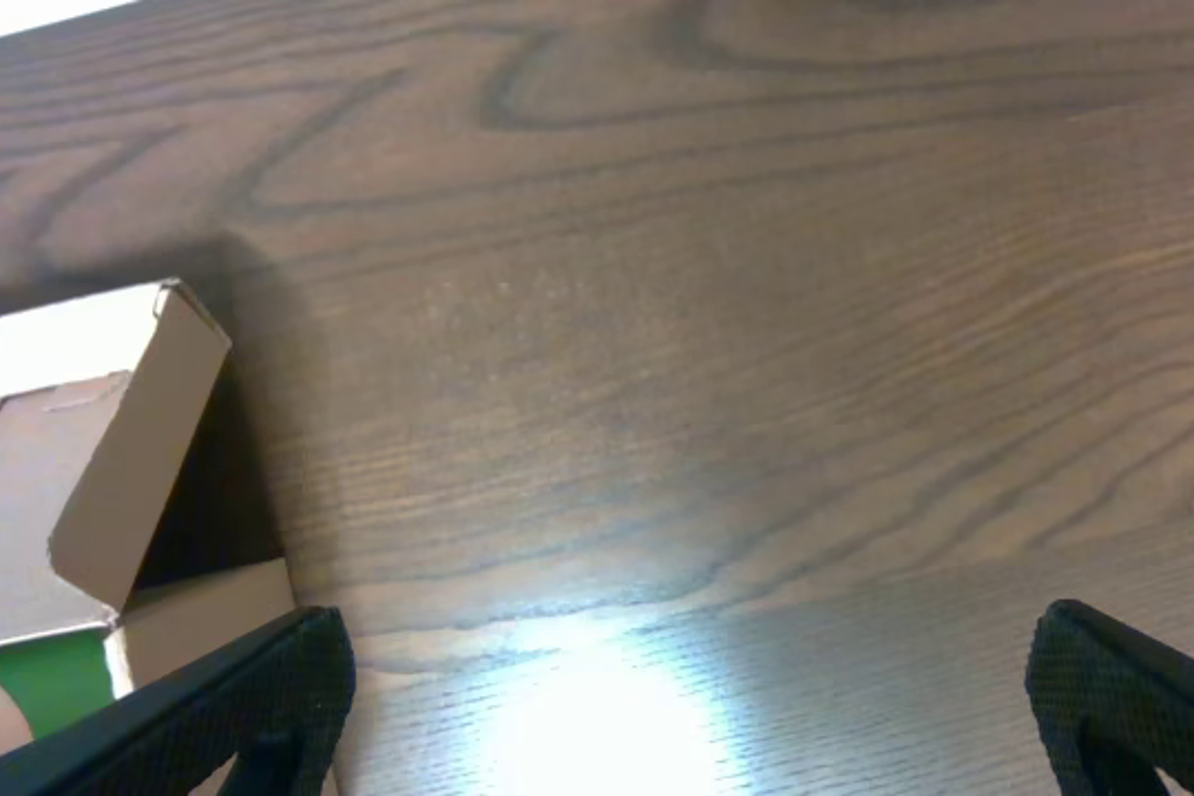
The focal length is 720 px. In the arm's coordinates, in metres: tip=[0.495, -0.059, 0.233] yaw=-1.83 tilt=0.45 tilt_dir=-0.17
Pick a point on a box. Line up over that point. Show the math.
Box: pixel (105, 361)
Spot straight below the gripper: (708, 478)
Gap right in the picture ≈ -0.266 m
Gap up in the picture ≈ 0.052 m
Picture right, in the arm's axes = (cos(yaw), sin(yaw)) = (cos(-1.83), sin(-1.83)) = (-0.256, -0.967)
Picture up, in the arm's axes = (-sin(yaw), cos(yaw)) = (0.967, -0.256)
Move = gap right × picture right + gap up × picture up = -0.266 × (-0.256, -0.967) + 0.052 × (0.967, -0.256) = (0.118, 0.244) m
Target = tip + move = (0.495, -0.059) + (0.118, 0.244) = (0.613, 0.185) m
Distance to move = √(0.118² + 0.244²) = 0.271 m
Lined up to begin with (within 0.02 m)? 0.271 ≥ 0.02, so no
